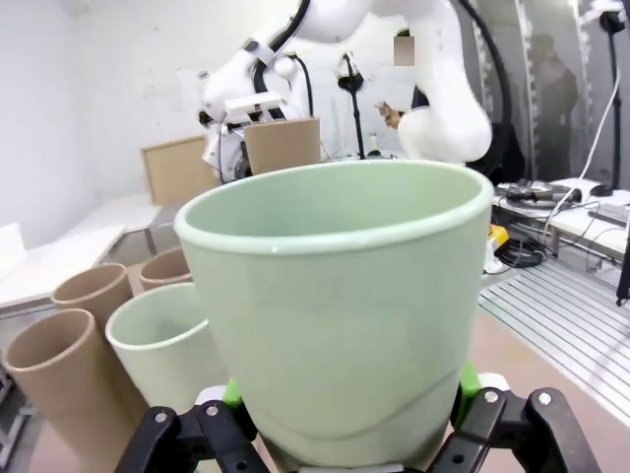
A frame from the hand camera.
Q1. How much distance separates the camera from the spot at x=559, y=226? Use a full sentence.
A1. The distance between the lens and the spot at x=559, y=226 is 32.0 in.

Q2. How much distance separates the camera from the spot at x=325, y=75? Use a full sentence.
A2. The distance between the lens and the spot at x=325, y=75 is 115.9 in.

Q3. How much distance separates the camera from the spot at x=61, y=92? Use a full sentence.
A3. The distance between the lens and the spot at x=61, y=92 is 83.3 in.

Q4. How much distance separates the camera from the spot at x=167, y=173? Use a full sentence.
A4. The distance between the lens and the spot at x=167, y=173 is 80.7 in.

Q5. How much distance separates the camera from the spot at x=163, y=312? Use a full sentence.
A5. The distance between the lens and the spot at x=163, y=312 is 10.4 in.

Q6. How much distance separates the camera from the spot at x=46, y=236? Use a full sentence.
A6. The distance between the lens and the spot at x=46, y=236 is 70.7 in.

